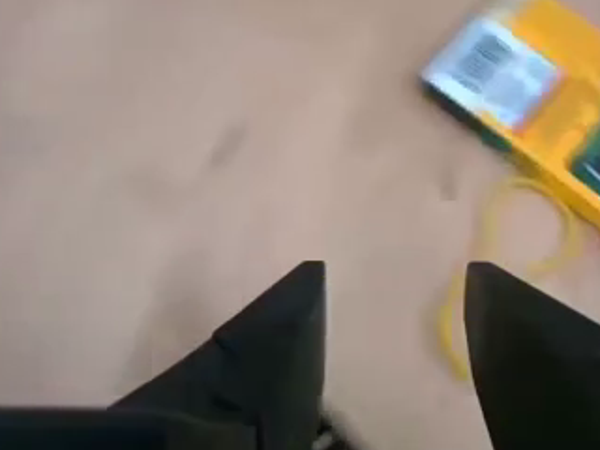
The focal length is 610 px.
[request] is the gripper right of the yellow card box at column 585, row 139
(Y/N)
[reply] N
